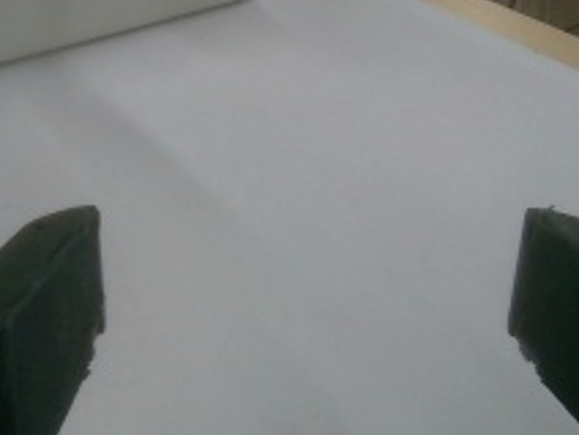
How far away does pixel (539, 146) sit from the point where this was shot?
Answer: 33.7 cm
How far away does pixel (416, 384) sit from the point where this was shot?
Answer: 22.0 cm
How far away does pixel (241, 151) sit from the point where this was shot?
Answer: 31.5 cm
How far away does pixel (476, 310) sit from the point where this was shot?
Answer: 24.6 cm
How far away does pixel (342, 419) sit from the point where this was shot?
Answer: 20.7 cm
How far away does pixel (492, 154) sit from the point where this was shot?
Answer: 32.8 cm
